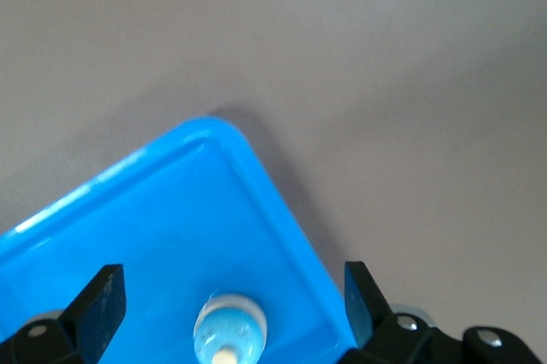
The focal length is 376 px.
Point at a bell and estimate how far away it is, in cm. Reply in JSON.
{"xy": [228, 331], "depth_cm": 30.5}
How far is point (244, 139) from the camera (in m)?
0.283
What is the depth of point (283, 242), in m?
0.320
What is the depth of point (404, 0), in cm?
28.9
